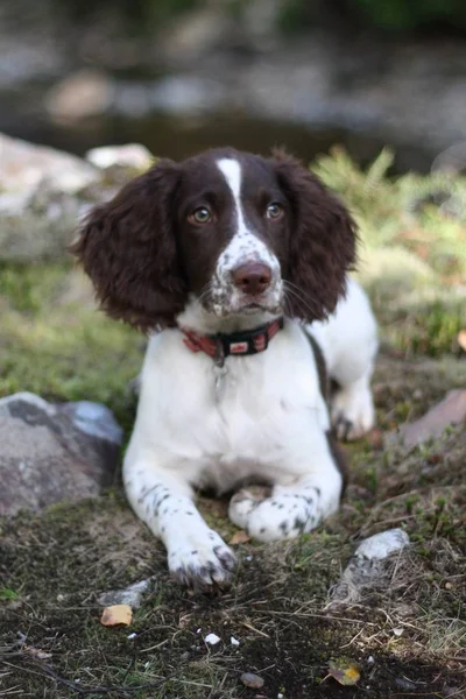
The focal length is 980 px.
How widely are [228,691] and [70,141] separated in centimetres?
1154

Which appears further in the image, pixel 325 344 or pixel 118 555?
pixel 325 344

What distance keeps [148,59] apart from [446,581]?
20.1m

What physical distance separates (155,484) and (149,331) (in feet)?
1.66

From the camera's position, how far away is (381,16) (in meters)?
19.5

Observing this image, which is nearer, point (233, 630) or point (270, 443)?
point (233, 630)

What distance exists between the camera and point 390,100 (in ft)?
52.6

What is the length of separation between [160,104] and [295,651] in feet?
49.2

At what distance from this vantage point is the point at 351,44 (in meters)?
20.0

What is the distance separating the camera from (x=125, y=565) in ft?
9.86

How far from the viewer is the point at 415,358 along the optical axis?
474 cm

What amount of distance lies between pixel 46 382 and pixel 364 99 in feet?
42.9

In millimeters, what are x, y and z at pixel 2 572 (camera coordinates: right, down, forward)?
(-693, 672, 2955)

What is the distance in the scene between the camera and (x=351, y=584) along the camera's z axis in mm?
2826

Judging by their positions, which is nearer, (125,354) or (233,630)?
(233,630)

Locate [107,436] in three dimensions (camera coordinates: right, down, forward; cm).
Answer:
(-47, 33, 371)

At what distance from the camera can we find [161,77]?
18.9m

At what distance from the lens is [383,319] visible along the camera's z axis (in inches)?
207

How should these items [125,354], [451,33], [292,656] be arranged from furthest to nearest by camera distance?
[451,33]
[125,354]
[292,656]

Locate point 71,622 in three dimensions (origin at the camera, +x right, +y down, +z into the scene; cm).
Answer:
(-45, 76, 271)

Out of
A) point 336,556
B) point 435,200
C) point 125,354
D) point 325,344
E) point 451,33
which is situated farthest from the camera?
point 451,33

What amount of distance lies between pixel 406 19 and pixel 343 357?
662 inches

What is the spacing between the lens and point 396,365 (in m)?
4.58
